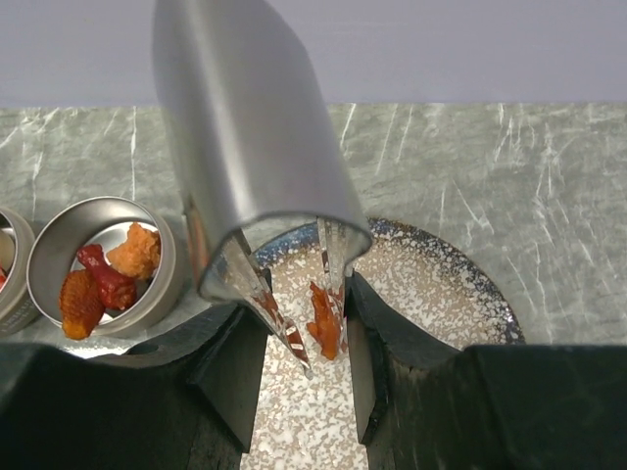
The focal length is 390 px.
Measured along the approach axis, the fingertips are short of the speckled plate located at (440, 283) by 10.4 cm.
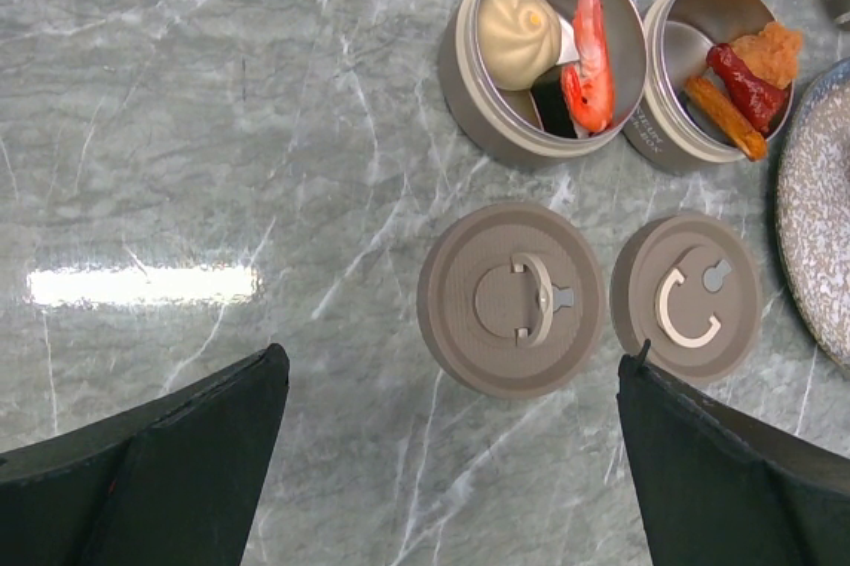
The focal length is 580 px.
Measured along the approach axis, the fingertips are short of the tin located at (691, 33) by 31.9 cm.
